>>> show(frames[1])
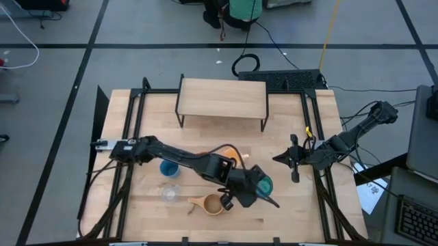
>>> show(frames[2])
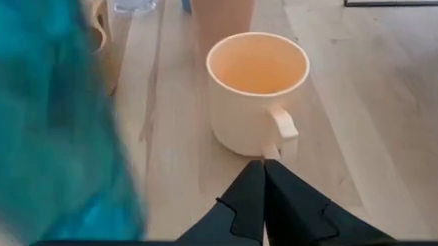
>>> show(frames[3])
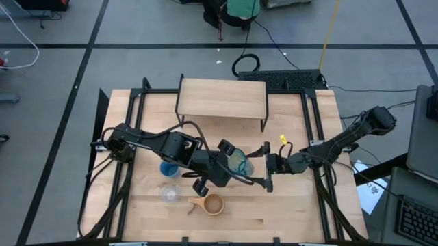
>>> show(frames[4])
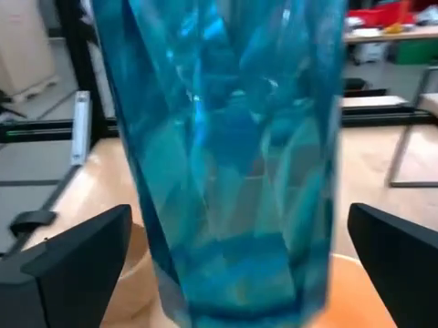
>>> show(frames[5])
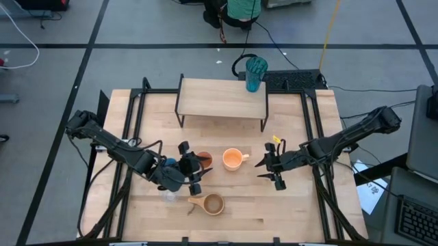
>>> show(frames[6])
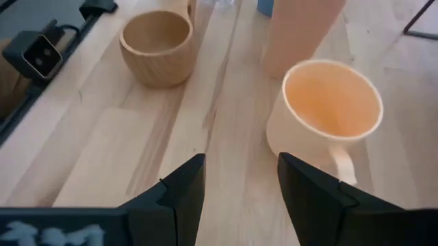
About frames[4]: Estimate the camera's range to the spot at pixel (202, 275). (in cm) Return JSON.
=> {"value_cm": 8.5}
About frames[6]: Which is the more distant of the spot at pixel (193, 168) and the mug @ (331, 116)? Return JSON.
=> {"value": "mug @ (331, 116)"}
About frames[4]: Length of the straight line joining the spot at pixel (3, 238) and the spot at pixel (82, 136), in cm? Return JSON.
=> {"value_cm": 130.9}
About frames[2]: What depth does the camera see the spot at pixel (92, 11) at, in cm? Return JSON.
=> {"value_cm": 38.2}
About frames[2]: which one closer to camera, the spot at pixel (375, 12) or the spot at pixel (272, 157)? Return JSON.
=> {"value": "spot at pixel (272, 157)"}
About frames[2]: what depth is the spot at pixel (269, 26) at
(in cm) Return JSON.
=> {"value_cm": 46.6}
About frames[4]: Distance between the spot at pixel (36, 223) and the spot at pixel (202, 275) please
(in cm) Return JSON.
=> {"value_cm": 40.6}
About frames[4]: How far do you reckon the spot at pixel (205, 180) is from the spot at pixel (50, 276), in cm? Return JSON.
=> {"value_cm": 4.0}
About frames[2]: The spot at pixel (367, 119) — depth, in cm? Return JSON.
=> {"value_cm": 34.1}
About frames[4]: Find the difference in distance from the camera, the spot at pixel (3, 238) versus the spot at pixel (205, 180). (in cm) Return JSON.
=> {"value_cm": 138.9}
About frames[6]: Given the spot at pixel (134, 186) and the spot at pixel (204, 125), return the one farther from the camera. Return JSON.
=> {"value": "spot at pixel (204, 125)"}
